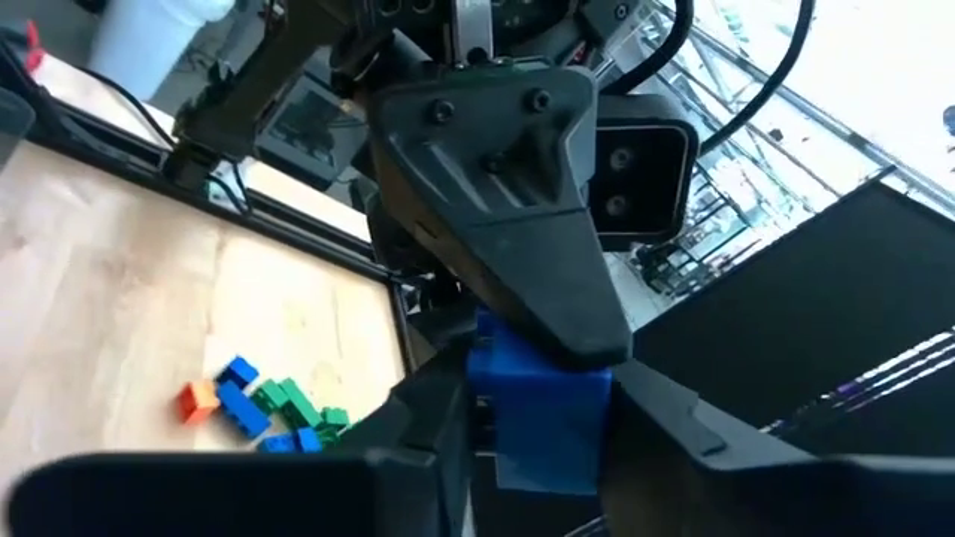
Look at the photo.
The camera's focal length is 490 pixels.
**Which lateral direction should the orange block @ (197, 400) be displaced in so that it is horizontally centred in the frame, the camera remaining stationary?**
Right

**Direction check: does moving the blue block @ (548, 402) to the orange block @ (197, 400) mean going left or right in the image?**
Left

**Is the orange block @ (197, 400) wider than 9 cm in width?**
No

**Tell me whether the orange block @ (197, 400) has to head closer to the camera or farther from the camera to reach the blue block @ (548, 402).**
Closer

